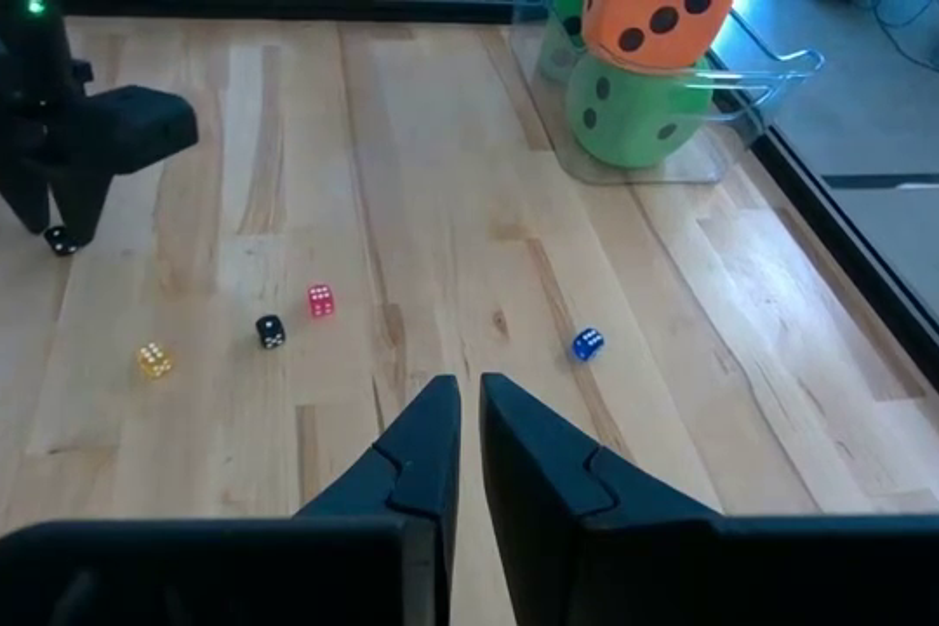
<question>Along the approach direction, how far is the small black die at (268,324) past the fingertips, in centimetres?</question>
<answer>20.3 cm</answer>
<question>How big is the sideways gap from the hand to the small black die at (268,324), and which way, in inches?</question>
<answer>Left 4.0 in</answer>
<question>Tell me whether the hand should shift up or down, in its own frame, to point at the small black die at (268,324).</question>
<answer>Down</answer>
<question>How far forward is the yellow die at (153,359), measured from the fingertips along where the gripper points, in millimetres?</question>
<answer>185 mm</answer>
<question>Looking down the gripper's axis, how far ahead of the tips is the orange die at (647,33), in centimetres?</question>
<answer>31.3 cm</answer>
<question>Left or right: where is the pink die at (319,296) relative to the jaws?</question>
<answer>Left</answer>
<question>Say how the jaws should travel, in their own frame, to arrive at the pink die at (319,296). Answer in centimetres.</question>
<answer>Left 7.6 cm, down 5.6 cm, forward 22.9 cm</answer>
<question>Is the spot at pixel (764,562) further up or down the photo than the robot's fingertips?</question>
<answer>Down</answer>
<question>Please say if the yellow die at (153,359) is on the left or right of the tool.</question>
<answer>Left</answer>
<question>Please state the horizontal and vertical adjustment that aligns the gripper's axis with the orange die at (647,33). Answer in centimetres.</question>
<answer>Right 13.3 cm, up 9.6 cm</answer>
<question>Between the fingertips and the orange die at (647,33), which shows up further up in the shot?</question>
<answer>The orange die at (647,33)</answer>
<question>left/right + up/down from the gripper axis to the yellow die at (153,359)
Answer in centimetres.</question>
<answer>Left 16.0 cm, down 7.8 cm</answer>
